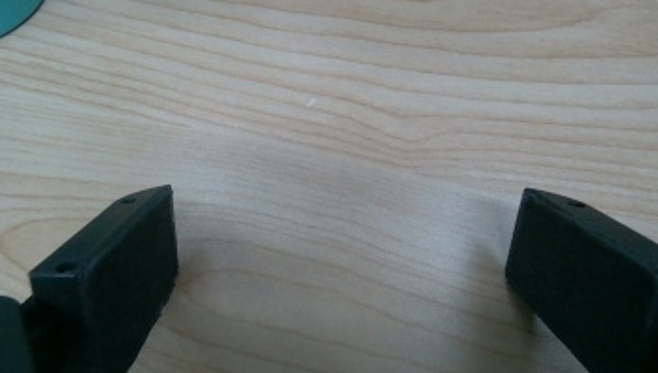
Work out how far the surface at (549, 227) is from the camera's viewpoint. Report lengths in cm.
8.0
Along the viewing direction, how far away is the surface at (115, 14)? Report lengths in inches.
5.5
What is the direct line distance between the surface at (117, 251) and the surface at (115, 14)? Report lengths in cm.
11.3
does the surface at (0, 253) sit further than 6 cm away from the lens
Yes
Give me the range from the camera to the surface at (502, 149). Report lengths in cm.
12.3
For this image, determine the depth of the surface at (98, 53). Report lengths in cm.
13.2
